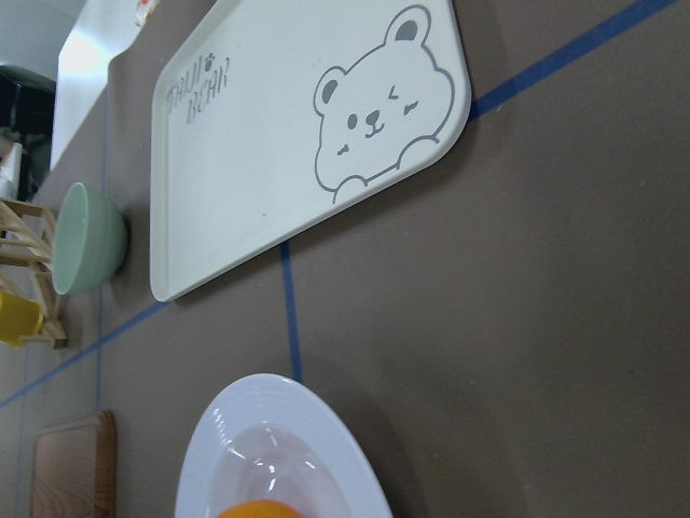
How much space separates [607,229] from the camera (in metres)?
0.201

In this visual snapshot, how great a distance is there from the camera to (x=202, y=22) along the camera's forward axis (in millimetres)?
489

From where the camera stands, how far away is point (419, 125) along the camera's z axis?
276 mm

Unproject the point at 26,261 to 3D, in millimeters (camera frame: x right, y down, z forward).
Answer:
(-463, 6, 721)

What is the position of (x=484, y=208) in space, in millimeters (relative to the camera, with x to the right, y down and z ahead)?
(70, -24, 251)

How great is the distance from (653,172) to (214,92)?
392 millimetres

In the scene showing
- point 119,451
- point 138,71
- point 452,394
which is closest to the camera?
point 452,394

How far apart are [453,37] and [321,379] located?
8.74 inches

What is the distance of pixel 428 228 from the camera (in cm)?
27.7

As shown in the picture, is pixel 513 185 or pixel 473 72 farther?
pixel 473 72

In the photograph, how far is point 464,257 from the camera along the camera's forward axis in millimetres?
257

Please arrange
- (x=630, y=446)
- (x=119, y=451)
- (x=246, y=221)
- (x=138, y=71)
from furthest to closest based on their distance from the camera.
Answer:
1. (x=138, y=71)
2. (x=119, y=451)
3. (x=246, y=221)
4. (x=630, y=446)

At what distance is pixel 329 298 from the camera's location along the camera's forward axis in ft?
1.096

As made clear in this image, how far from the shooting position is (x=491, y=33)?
0.834 feet

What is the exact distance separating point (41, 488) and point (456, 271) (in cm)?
70.9

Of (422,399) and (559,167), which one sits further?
(422,399)

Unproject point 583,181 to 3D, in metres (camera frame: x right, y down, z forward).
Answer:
(0.101, -0.032, 0.211)

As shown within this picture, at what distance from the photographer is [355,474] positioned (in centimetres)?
23.8

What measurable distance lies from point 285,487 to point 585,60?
280 mm

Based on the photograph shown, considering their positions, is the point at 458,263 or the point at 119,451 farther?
the point at 119,451

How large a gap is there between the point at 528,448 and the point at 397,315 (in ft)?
0.327

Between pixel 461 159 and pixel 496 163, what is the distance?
22 mm

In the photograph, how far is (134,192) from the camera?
0.596 meters
